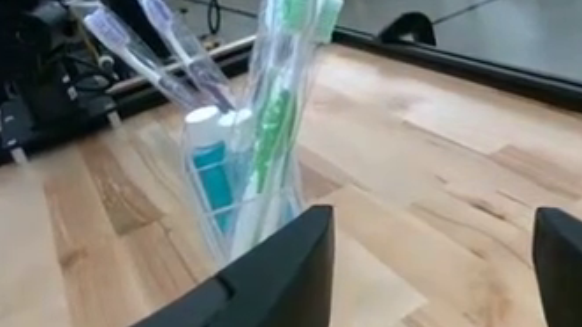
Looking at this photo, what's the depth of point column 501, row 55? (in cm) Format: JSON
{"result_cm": 291.2}
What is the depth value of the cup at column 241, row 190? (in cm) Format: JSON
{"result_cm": 35.3}
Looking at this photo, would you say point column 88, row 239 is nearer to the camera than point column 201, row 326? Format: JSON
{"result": false}
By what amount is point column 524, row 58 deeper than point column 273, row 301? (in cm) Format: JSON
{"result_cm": 271.1}
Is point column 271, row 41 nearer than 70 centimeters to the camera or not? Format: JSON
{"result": true}
